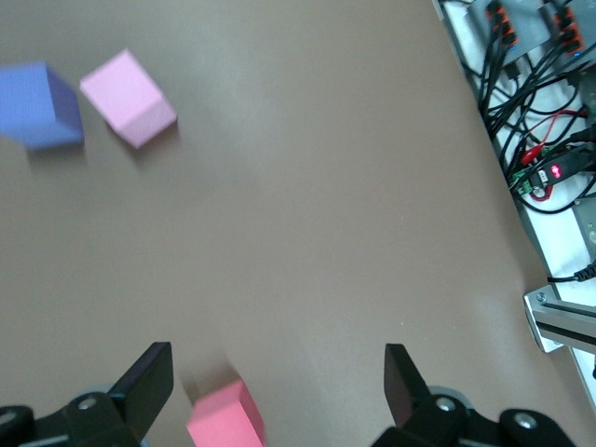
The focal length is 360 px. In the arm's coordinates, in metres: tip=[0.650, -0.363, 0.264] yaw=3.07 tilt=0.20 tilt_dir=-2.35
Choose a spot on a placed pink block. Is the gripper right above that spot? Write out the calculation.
Placed pink block: at (121, 88)
Where the gripper would land: (263, 293)
Gap right in the picture: about -0.146 m
Gap up in the picture: about 0.220 m
Picture right, in the arm's axes = (cos(yaw), sin(yaw)) = (cos(3.07), sin(3.07)) = (-0.997, 0.072)
Picture up, in the arm's axes = (-sin(yaw), cos(yaw)) = (-0.072, -0.997)
Move = gap right * picture right + gap up * picture up = -0.146 * (-0.997, 0.072) + 0.220 * (-0.072, -0.997) = (0.130, -0.230) m
Target = tip + move = (0.650, -0.363) + (0.130, -0.230) = (0.780, -0.593) m
Length of the move = sqrt(0.130^2 + (-0.230)^2) = 0.264 m
Lined up (within 0.02 m)? 0.264 >= 0.02, so no
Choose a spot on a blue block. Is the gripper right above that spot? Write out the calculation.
Blue block: at (40, 116)
Where the gripper would land: (263, 293)
Gap right in the picture: about -0.223 m
Gap up in the picture: about 0.189 m
Picture right, in the arm's axes = (cos(yaw), sin(yaw)) = (cos(3.07), sin(3.07)) = (-0.997, 0.072)
Picture up, in the arm's axes = (-sin(yaw), cos(yaw)) = (-0.072, -0.997)
Move = gap right * picture right + gap up * picture up = -0.223 * (-0.997, 0.072) + 0.189 * (-0.072, -0.997) = (0.209, -0.204) m
Target = tip + move = (0.650, -0.363) + (0.209, -0.204) = (0.859, -0.567) m
Length of the move = sqrt(0.209^2 + (-0.204)^2) = 0.292 m
Lined up (within 0.02 m)? 0.292 >= 0.02, so no
